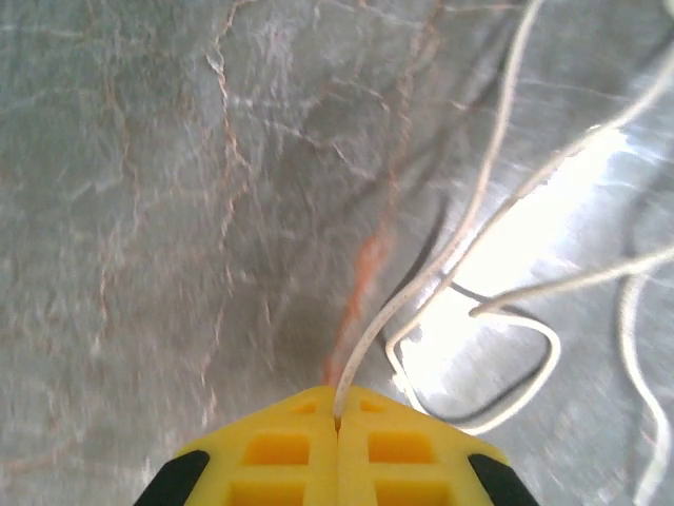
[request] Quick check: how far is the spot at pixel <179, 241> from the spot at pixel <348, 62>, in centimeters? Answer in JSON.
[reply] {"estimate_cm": 5.1}
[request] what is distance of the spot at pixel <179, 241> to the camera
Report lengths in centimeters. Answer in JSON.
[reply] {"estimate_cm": 9.0}
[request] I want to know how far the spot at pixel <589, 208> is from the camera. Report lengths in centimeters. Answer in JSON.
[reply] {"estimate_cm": 9.0}
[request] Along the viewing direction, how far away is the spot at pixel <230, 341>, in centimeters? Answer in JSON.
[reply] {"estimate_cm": 9.7}
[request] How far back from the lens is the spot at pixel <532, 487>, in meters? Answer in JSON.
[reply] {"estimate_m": 0.113}
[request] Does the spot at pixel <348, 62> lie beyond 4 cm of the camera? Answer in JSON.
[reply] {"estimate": true}
